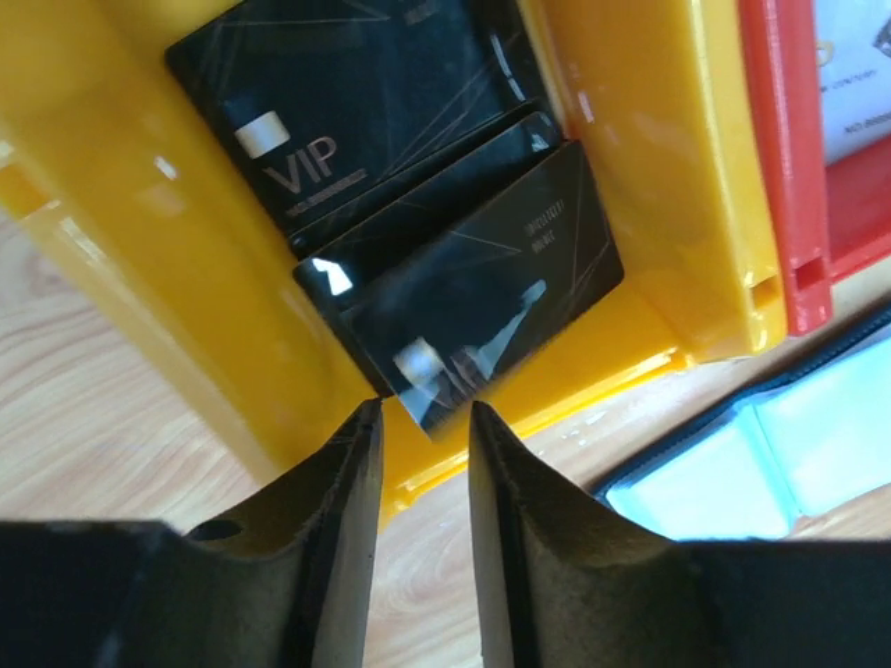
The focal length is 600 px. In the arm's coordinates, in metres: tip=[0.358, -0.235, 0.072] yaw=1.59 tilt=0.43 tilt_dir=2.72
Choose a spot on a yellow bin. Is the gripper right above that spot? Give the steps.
Yellow bin: at (32, 82)
Where the gripper would land: (405, 348)
Error right in the image ~ -0.067 m
Error up in the image ~ 0.077 m
Image right, in the arm's axes = (cos(yaw), sin(yaw)) = (cos(1.59), sin(1.59)) = (-0.019, 1.000)
Image up, in the arm's axes = (-sin(yaw), cos(yaw)) = (-1.000, -0.019)
Move = error right * image right + error up * image up = -0.067 * (-0.019, 1.000) + 0.077 * (-1.000, -0.019) = (-0.076, -0.068) m
Target = tip + move = (0.358, -0.235) + (-0.076, -0.068) = (0.282, -0.303) m
Length of the move = sqrt((-0.076)**2 + (-0.068)**2) = 0.102 m
Lined up (within 0.02 m)? 0.102 >= 0.02, so no
